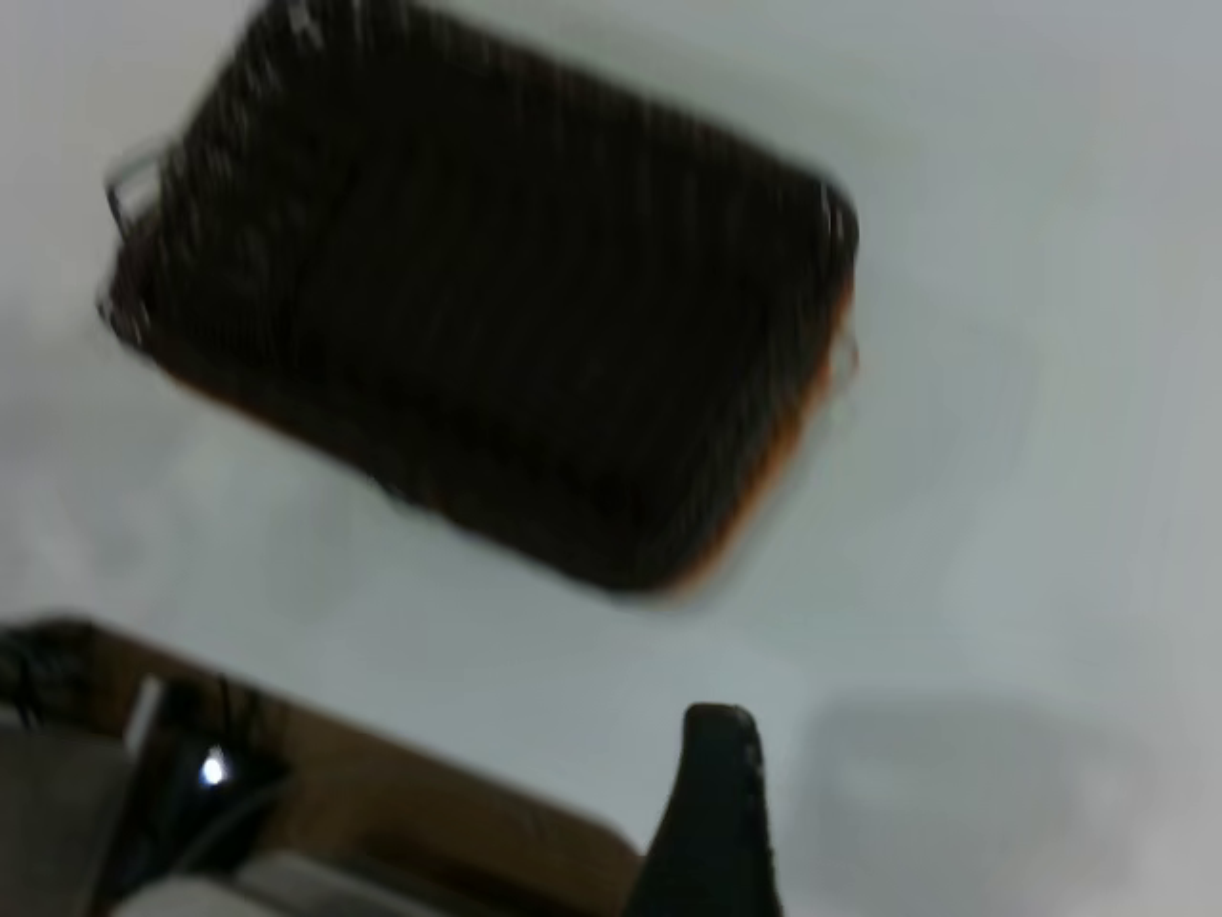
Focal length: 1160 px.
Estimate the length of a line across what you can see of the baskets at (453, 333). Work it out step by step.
Physical span ~ 21.9 cm
Opposite edges: (382, 489), (576, 67)
Span in pixels = sqrt((576 - 382)**2 + (489 - 67)**2) = 464 px
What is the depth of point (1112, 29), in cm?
62.8
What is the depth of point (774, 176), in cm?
53.1
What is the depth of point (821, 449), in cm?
61.4
